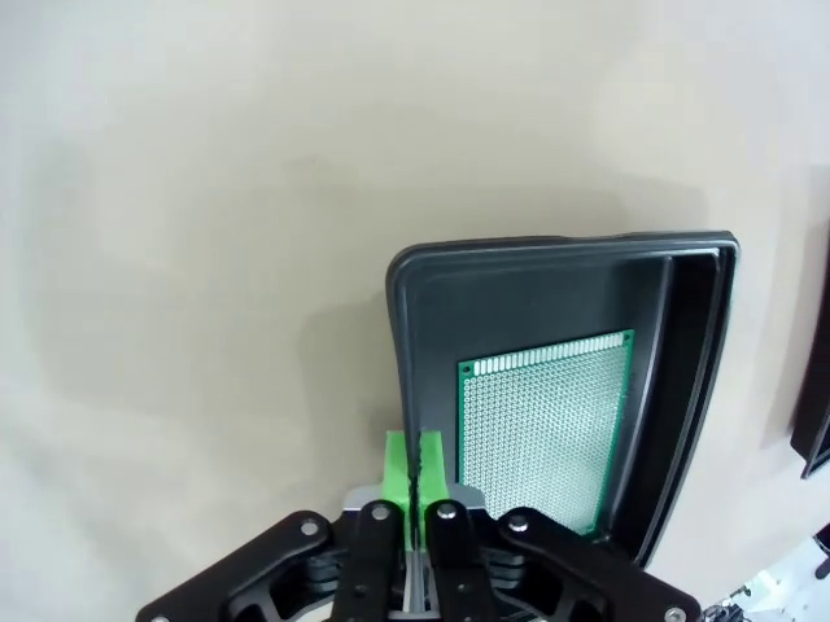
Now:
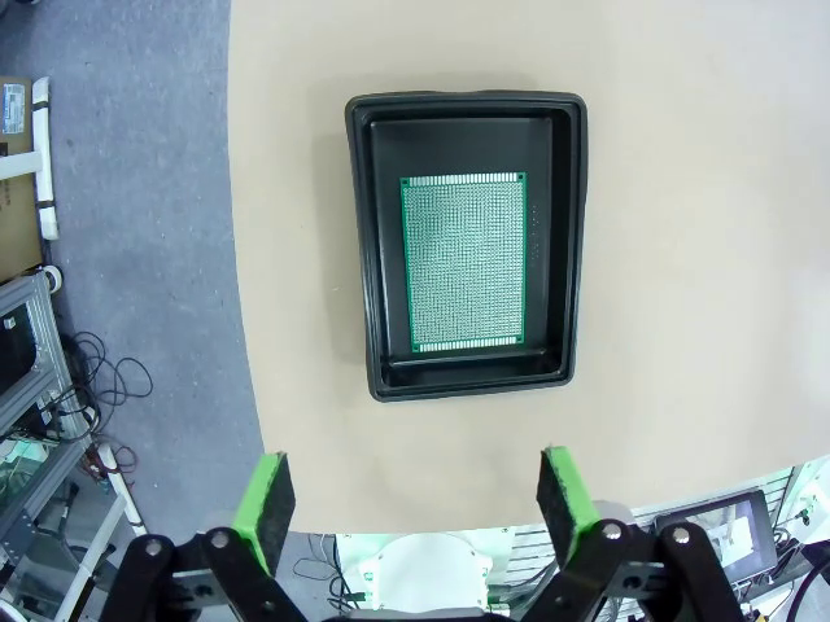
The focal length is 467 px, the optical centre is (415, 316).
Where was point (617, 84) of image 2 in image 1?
[115, 318]
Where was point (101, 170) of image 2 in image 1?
out of view
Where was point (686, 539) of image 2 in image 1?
on the gripper
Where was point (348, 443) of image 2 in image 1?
out of view
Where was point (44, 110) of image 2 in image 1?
out of view
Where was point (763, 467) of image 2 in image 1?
out of view
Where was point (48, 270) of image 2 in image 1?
out of view
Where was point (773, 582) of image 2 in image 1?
out of view
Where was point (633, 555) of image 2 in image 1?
on the gripper
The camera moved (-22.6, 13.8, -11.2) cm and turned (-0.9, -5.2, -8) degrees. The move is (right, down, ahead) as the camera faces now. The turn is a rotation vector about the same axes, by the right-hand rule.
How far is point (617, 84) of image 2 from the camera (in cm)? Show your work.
In image 1: (115, 318)
Lens distortion: too large to triangulate
Depth ≈ 26.2 cm
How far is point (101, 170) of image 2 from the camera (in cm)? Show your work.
In image 1: out of view, so can't triangulate
Depth ≈ 103.8 cm
